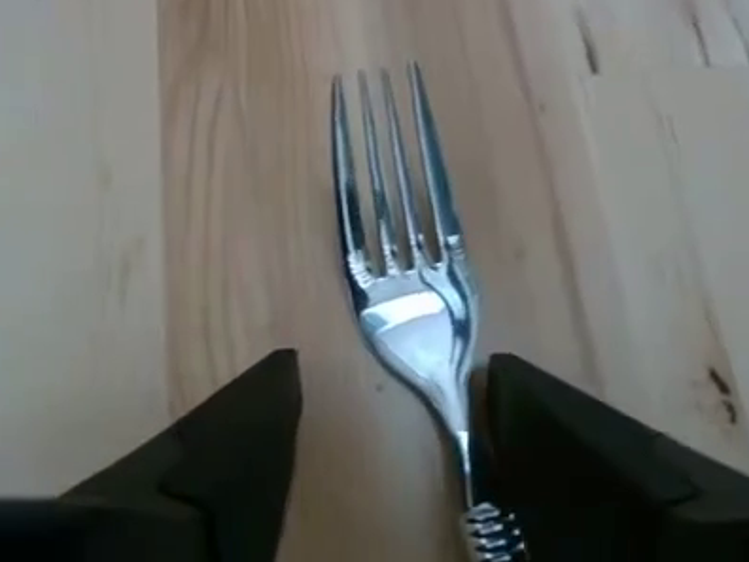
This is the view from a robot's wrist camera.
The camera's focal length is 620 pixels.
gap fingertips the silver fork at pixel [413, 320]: 0.5 inches
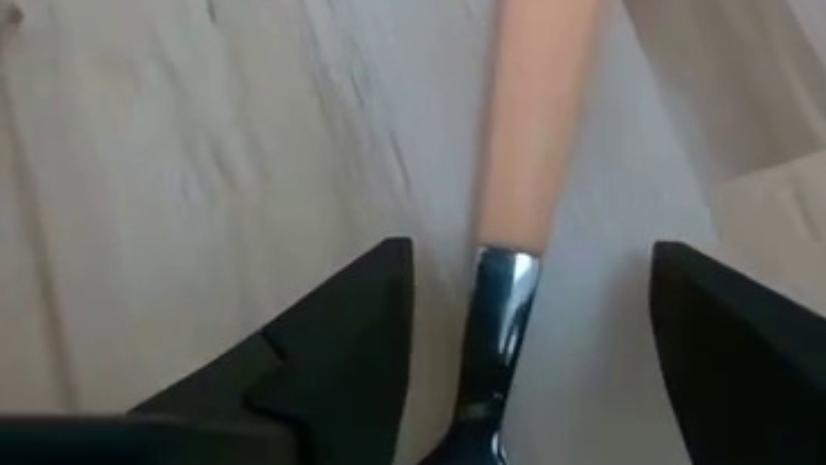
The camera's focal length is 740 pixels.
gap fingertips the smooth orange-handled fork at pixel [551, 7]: 1.5 inches
